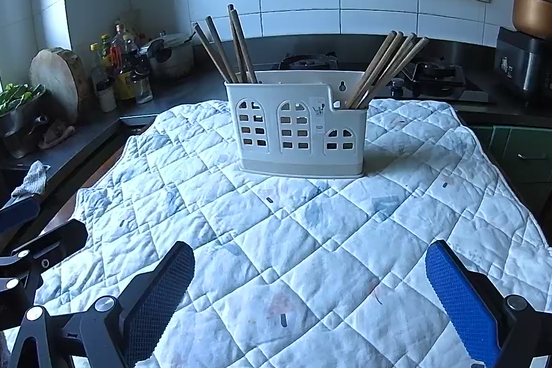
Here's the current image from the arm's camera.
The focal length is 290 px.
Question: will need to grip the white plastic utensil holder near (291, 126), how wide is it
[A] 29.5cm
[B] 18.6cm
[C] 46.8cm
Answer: B

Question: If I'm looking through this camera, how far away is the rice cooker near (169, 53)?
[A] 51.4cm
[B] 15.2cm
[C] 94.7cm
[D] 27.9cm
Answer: C

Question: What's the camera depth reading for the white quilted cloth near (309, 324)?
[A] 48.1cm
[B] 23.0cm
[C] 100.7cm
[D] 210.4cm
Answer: B

